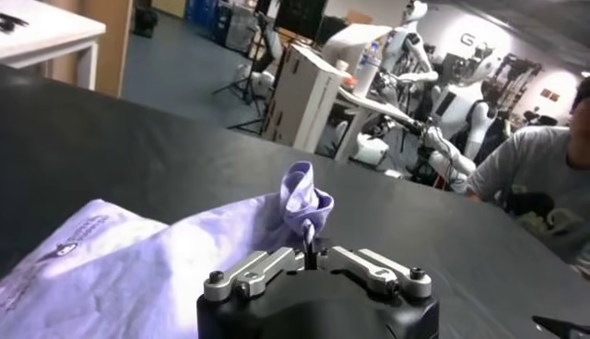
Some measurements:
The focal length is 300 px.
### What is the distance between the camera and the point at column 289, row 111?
5.1 feet

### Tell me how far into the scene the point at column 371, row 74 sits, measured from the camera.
4.6 feet

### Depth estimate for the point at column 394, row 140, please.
13.8 feet

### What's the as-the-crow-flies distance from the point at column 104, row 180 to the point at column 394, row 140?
13.7 feet

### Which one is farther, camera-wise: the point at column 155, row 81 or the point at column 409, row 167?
the point at column 409, row 167

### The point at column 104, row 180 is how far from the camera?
1.2 feet

